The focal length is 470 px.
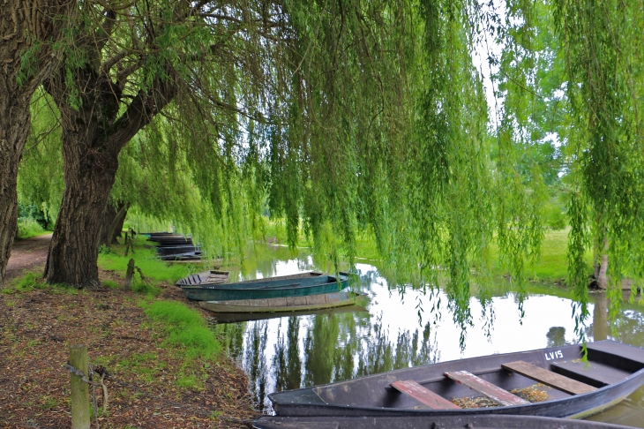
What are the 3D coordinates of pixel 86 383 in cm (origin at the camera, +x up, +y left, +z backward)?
(-108, 151, -304)

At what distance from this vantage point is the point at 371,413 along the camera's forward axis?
412 centimetres

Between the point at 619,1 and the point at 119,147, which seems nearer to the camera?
the point at 619,1

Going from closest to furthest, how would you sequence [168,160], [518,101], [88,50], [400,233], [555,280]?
1. [518,101]
2. [400,233]
3. [88,50]
4. [168,160]
5. [555,280]

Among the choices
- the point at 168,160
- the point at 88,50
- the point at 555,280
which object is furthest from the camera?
the point at 555,280

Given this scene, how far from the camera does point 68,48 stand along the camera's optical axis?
374 centimetres

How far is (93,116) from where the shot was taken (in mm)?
7270

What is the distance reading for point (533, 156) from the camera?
139 inches

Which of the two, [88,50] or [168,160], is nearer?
[88,50]

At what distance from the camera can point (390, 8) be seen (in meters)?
3.46

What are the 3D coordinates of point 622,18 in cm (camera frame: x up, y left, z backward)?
(109, -167, -263)

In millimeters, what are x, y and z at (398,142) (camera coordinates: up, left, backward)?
(519, -551, -3420)

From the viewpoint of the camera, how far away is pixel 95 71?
6.07 meters

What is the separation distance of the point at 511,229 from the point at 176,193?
7.61m

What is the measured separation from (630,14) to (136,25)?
3999mm

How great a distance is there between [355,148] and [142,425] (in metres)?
2.86

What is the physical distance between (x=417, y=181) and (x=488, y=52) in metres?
0.97

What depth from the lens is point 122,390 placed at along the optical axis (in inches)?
176

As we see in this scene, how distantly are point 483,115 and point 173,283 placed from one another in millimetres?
10615

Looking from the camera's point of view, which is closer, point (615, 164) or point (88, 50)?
point (615, 164)

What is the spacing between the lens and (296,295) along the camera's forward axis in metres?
11.5

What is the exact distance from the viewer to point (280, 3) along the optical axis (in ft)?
11.8

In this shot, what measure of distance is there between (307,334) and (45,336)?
4.92m
